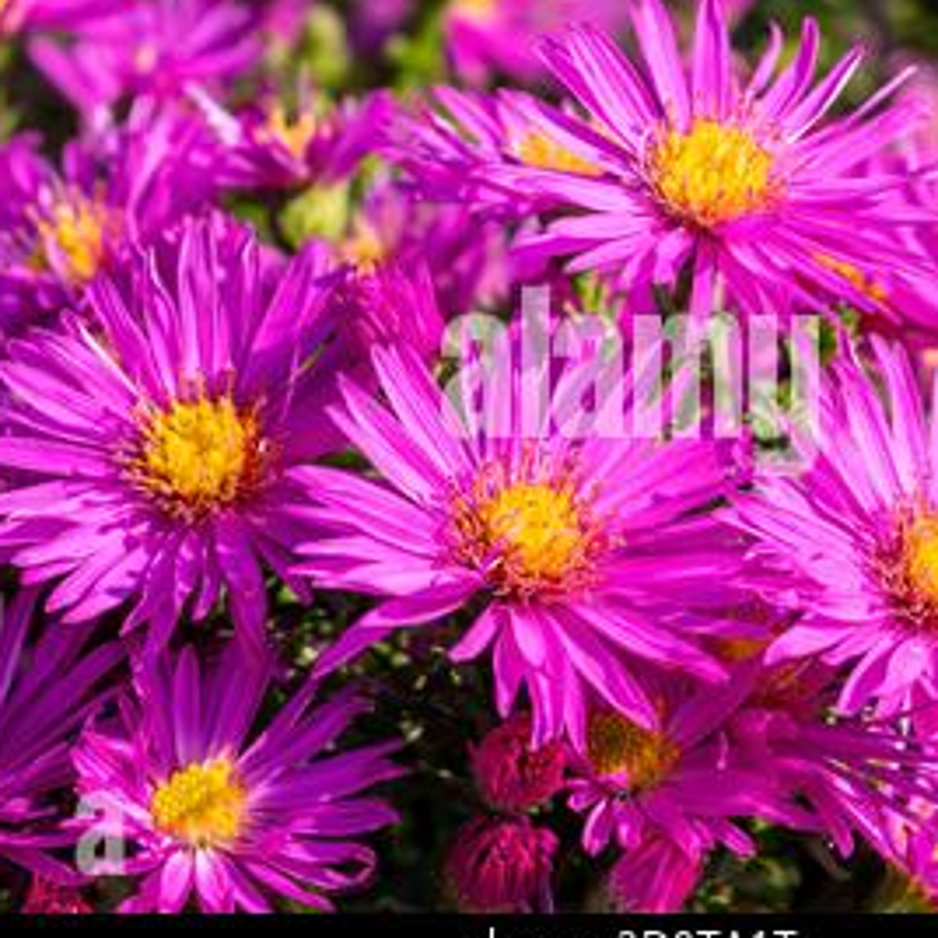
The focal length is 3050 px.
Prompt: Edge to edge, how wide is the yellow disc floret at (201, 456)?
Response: 0.4 inches.

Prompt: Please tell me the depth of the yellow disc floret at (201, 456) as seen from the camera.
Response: 9.2 inches.

